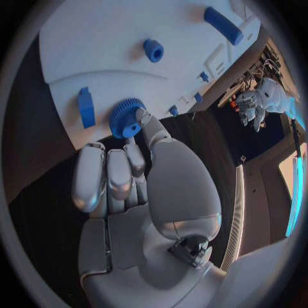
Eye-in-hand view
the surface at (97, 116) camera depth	101 mm.
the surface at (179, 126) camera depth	855 mm.
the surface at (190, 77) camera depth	141 mm.
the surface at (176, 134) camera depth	777 mm.
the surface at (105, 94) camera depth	82 mm.
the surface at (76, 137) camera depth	99 mm.
